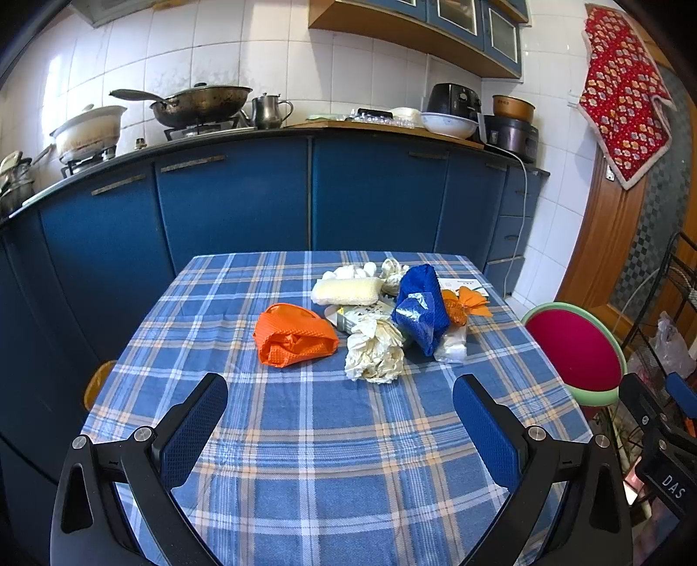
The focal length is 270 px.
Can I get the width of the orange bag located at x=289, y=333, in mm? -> 85 mm
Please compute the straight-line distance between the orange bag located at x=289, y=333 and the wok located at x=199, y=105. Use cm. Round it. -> 70 cm
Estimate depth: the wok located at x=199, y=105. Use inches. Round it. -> 20 in
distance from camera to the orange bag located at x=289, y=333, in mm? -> 264 mm
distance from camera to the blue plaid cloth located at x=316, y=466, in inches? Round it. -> 7 in
